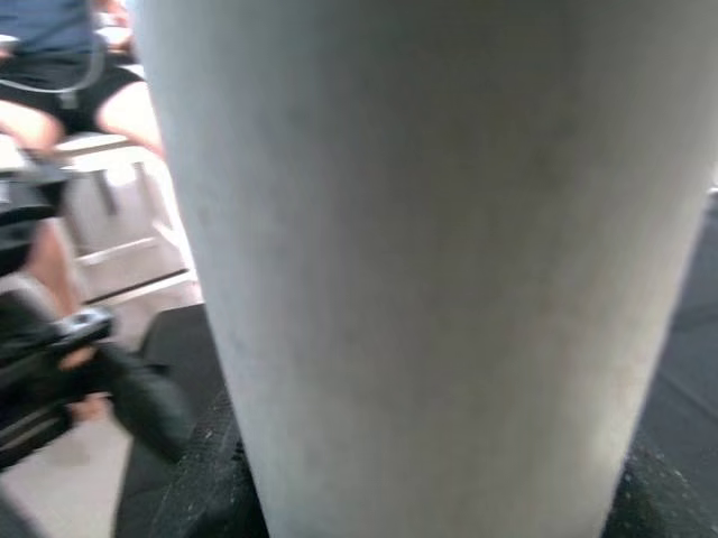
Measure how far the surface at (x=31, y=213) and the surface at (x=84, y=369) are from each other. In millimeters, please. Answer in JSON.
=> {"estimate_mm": 63}
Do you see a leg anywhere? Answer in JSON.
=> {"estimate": true}
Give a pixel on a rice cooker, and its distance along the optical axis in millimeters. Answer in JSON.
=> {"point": null, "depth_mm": null}
